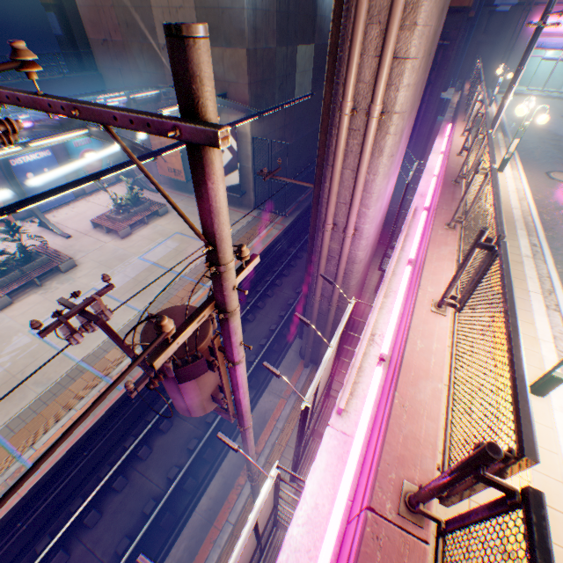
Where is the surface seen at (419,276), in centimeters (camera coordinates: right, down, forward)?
(223, -8, 457)

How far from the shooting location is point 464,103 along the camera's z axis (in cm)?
1560

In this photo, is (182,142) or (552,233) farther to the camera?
(182,142)

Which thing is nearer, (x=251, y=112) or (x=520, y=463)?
(x=520, y=463)

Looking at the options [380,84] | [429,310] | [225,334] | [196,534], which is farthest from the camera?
[196,534]

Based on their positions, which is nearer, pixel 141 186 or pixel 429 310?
pixel 429 310

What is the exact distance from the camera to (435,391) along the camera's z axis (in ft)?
10.1

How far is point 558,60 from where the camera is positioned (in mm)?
24516

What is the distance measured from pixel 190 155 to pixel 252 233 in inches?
662

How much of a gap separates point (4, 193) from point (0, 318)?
30.4 feet

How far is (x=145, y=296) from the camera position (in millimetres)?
13766

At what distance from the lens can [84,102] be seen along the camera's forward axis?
173 centimetres

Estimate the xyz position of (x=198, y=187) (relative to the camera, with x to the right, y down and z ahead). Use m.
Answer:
(-0.52, -0.59, 1.77)

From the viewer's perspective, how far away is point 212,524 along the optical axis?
7.60 metres

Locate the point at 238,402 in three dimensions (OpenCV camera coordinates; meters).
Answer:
(-0.57, 1.60, 3.73)

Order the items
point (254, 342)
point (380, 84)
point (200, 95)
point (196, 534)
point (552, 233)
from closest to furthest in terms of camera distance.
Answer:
point (200, 95) → point (380, 84) → point (196, 534) → point (552, 233) → point (254, 342)

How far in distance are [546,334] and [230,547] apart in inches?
344

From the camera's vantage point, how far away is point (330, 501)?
2.97m

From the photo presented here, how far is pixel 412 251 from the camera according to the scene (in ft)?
17.8

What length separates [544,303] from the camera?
587 centimetres

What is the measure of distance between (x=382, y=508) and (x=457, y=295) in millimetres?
2800

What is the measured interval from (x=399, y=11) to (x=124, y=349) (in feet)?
22.9

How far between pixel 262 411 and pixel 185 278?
8177 millimetres
